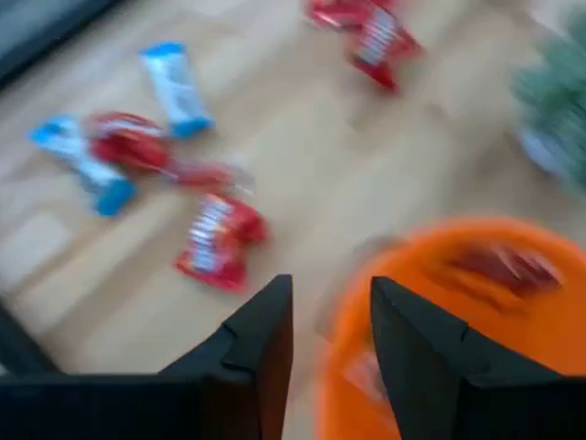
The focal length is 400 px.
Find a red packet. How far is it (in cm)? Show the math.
Position in the image: (230, 226)
Endpoints: (205, 283), (241, 201)
Apparent size = √((241 − 205)² + (283 − 201)²) = 90 px
True size ≈ 6.8 cm
Distance = focal length × true size ÷ apparent size = 400 × 6.8 ÷ 90 = 30.2 cm
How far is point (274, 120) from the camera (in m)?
0.35
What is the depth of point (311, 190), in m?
0.33
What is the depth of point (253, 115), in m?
0.35
